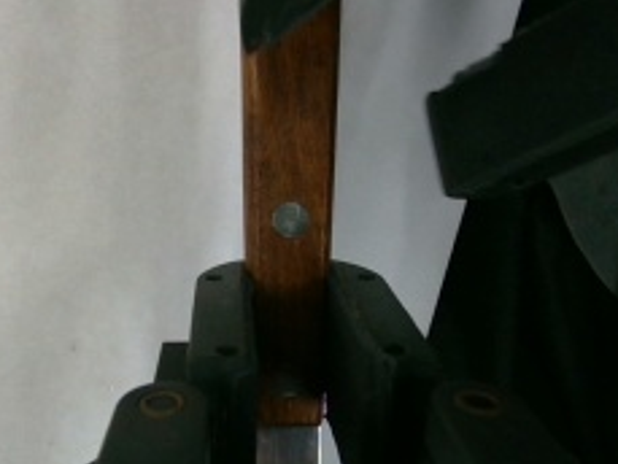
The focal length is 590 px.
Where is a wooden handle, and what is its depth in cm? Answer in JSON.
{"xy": [290, 68], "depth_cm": 7.7}
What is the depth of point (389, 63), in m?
0.141
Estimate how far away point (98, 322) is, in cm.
14.4
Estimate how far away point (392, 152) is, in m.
0.145
